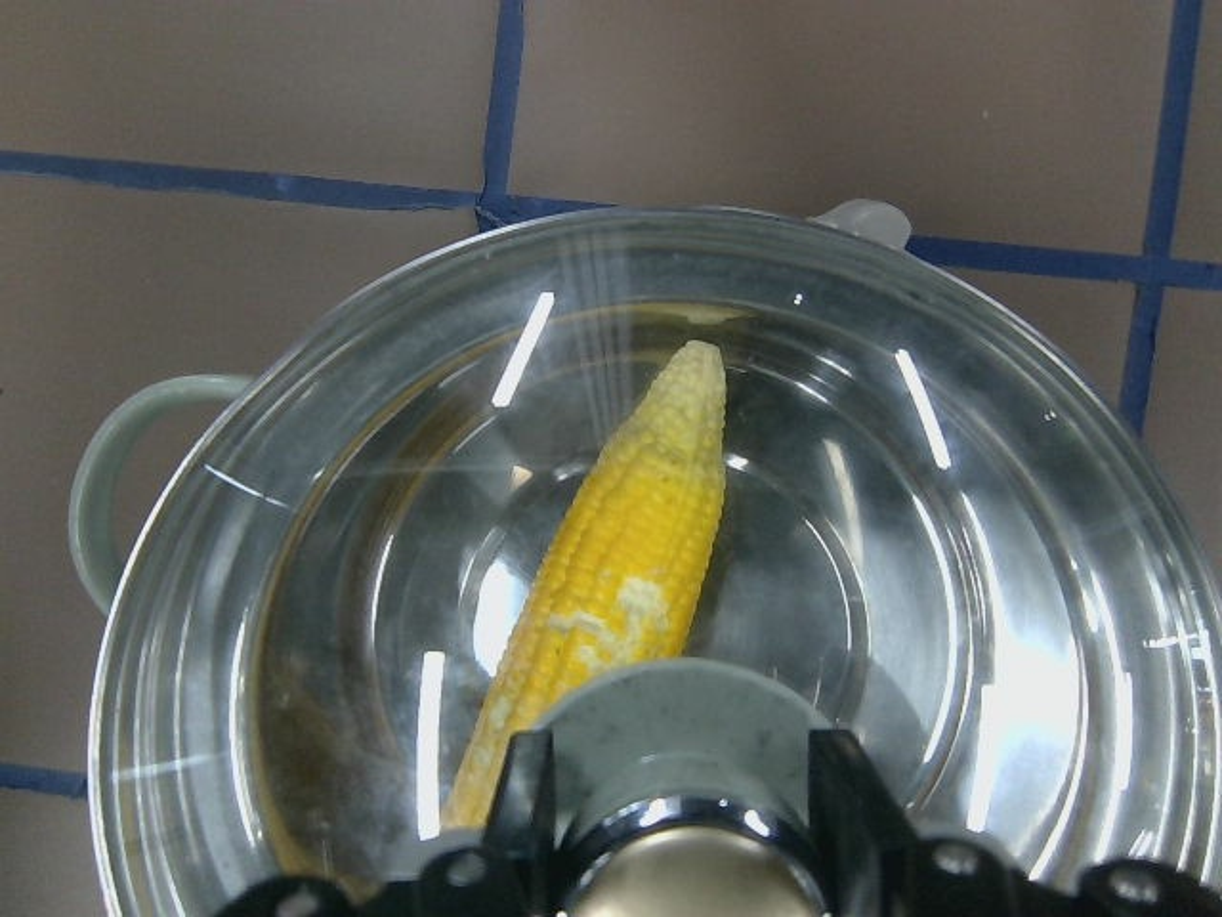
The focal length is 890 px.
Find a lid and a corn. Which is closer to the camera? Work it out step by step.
Lid: pixel (957, 558), depth ≈ 27.2 cm
Corn: pixel (613, 597), depth ≈ 23.9 cm
Depths: 23.9 < 27.2
Closer to the camera: corn
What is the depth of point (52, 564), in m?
0.347
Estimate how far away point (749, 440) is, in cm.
29.0
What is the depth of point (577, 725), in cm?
15.4
